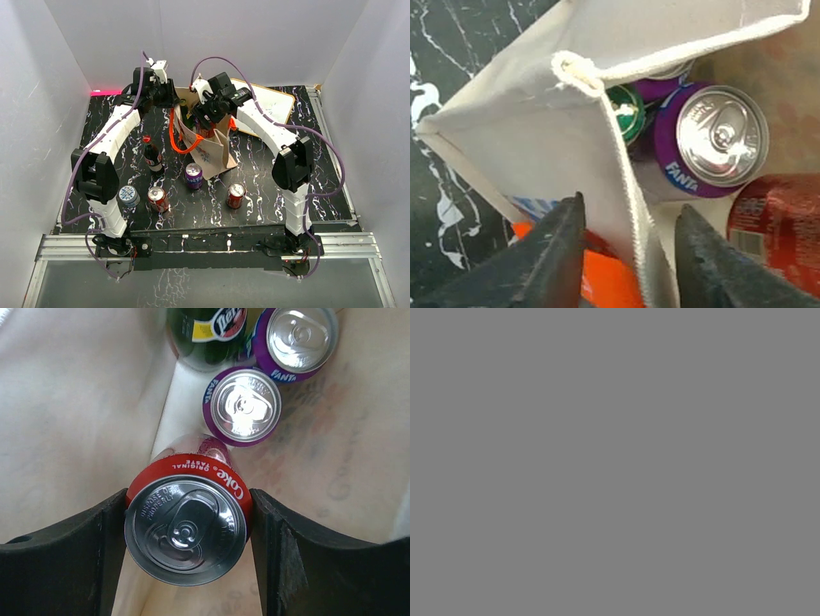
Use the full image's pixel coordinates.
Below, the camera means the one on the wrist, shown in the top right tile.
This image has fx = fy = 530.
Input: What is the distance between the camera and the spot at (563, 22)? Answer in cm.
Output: It's 34.0 centimetres away.
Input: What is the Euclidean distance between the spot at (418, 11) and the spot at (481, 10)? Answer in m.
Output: About 0.040 metres, straight-line.
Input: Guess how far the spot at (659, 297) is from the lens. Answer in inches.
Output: The camera is 5.1 inches from the spot at (659, 297).
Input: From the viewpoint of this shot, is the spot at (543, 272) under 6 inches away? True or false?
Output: True
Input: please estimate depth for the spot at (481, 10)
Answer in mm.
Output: Approximately 366 millimetres.
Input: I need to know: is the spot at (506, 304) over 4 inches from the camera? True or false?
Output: False
